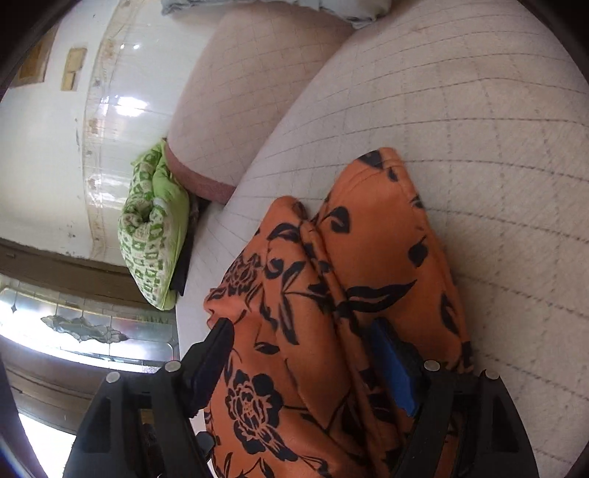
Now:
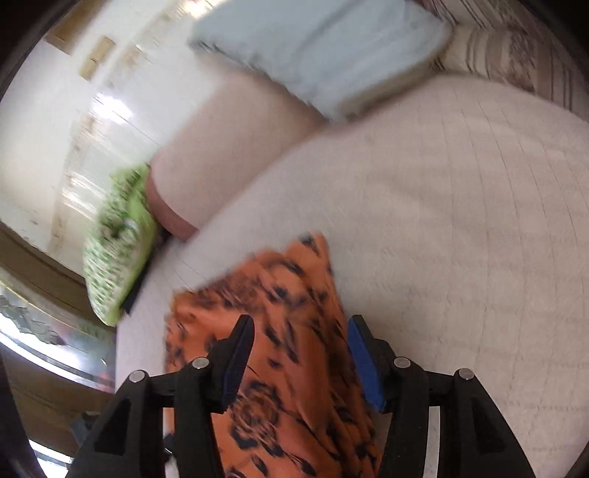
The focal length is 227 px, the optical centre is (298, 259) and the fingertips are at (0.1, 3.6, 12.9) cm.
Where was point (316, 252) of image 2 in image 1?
[391, 175]
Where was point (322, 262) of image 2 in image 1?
[402, 188]
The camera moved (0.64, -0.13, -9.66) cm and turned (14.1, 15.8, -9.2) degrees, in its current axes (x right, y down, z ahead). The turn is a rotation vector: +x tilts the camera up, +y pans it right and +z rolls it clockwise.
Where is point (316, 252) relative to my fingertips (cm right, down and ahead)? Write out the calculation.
In image 1: (391, 175)
Lens distortion: too large to triangulate
Depth by eye ≈ 24.2 cm
Right of the camera = (x − centre x) × depth ÷ focal length = (316 − 298) × 24.2 ÷ 227 = 1.9 cm
Down from the camera = (y − centre y) × depth ÷ focal length = (252 − 259) × 24.2 ÷ 227 = -0.7 cm
Offset = (right, down, depth) − fingertips = (1.9, -0.7, 24.2) − (0.1, 3.6, 12.9) = (1.8, -4.3, 11.3) cm
Would closing now pinch that exact spot? no
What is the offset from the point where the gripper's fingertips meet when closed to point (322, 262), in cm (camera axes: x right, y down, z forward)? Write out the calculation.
In image 1: (402, 188)
Lens distortion: too large to triangulate
Depth by eye ≈ 23.5 cm
Right of the camera = (x − centre x) × depth ÷ focal length = (322 − 298) × 23.5 ÷ 227 = 2.5 cm
Down from the camera = (y − centre y) × depth ÷ focal length = (262 − 259) × 23.5 ÷ 227 = 0.3 cm
Offset = (right, down, depth) − fingertips = (2.5, 0.3, 23.5) − (0.1, 3.6, 12.9) = (2.4, -3.3, 10.6) cm
Would closing now pinch that exact spot? no
